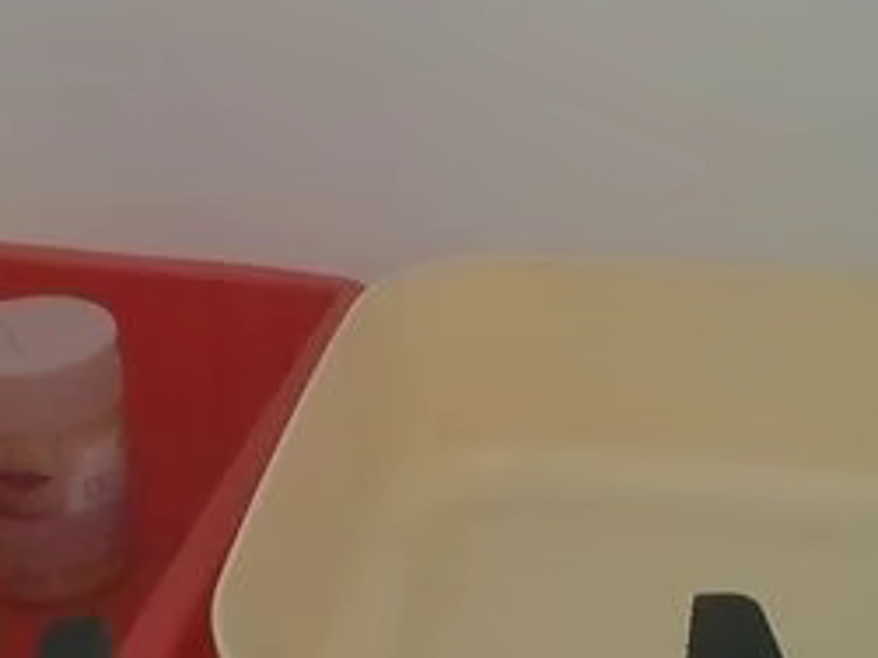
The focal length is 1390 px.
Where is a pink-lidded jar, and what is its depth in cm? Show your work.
Pixel: (36, 372)
Opposite edges: (24, 297), (67, 599)
Apparent size = √((67 - 24)² + (599 - 297)²) = 305 px
Actual size ≈ 9.1 cm
Distance from the camera = focal length × actual size / apparent size = 1390 × 9.1 / 305 = 41.5 cm
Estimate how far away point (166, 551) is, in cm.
44.4
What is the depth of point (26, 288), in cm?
48.9
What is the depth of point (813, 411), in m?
0.466
